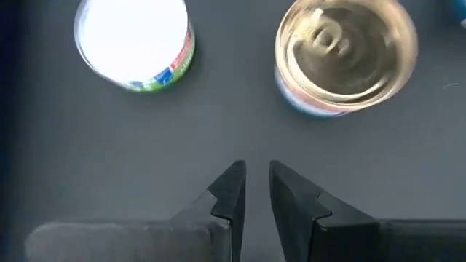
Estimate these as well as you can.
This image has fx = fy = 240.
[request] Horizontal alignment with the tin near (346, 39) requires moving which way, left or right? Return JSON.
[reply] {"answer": "right"}
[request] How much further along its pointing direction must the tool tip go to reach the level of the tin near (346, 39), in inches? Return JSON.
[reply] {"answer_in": 3}
